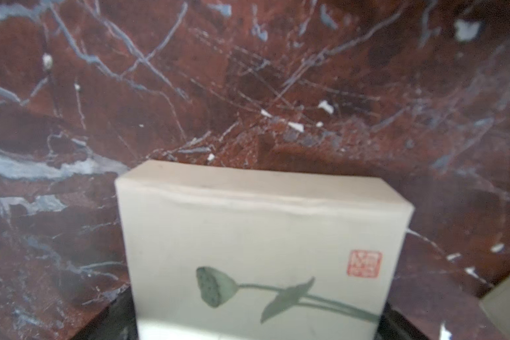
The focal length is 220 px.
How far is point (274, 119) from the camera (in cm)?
7.8
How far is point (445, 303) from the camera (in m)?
0.092
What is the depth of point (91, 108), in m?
0.085
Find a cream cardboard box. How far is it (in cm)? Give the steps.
Location: (263, 256)
Opposite edges: (128, 263), (396, 263)
Apparent size = 396 - 128 = 268 px
Physical size ≈ 8.7 cm
Distance from the camera = focal length * physical size / apparent size = 220 * 8.7 / 268 = 7.1 cm
